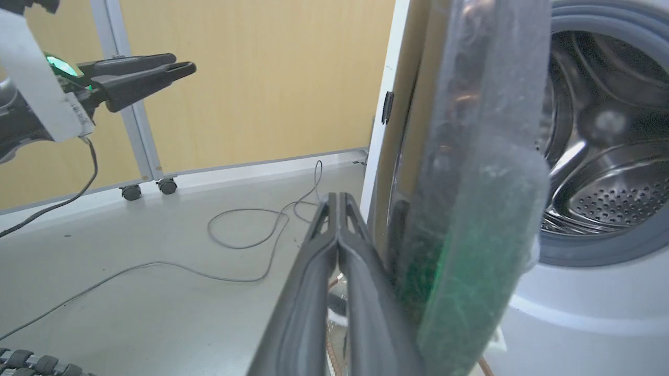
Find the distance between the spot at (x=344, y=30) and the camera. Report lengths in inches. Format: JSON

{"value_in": 40.6}

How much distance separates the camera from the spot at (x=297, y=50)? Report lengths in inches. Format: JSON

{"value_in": 38.9}

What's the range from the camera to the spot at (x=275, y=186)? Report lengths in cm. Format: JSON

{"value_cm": 108.5}

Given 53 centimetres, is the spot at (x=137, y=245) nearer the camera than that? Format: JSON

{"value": false}

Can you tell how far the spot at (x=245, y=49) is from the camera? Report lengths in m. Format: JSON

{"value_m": 0.898}

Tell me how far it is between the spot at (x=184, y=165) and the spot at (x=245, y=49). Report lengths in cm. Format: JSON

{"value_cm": 50.2}

